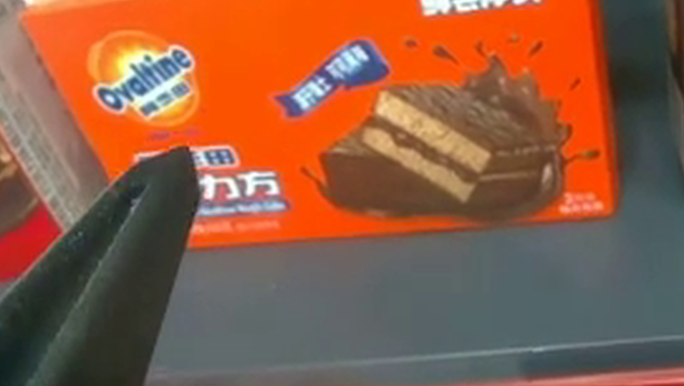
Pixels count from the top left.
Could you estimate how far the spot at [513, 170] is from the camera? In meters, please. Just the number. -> 0.263
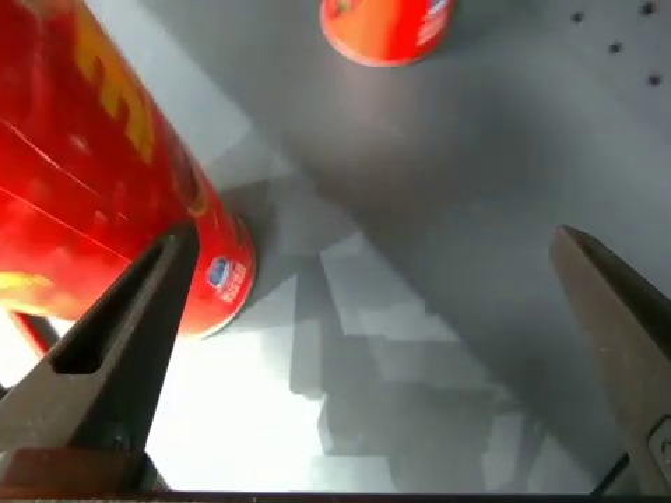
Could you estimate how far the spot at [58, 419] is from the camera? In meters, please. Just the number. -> 0.067
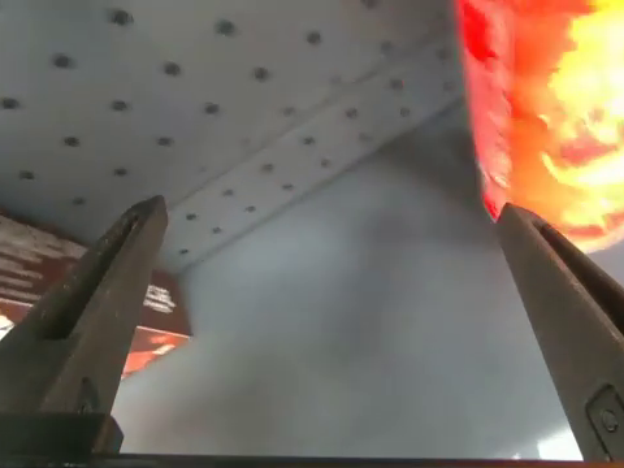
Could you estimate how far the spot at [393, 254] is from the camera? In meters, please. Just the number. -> 0.207
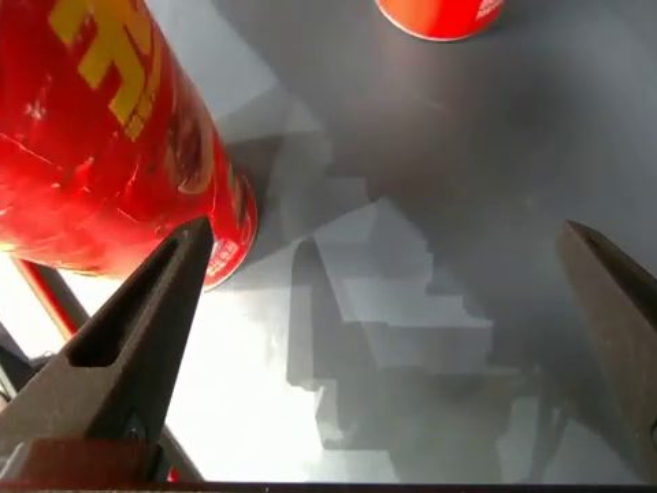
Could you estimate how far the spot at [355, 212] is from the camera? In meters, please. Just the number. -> 0.221
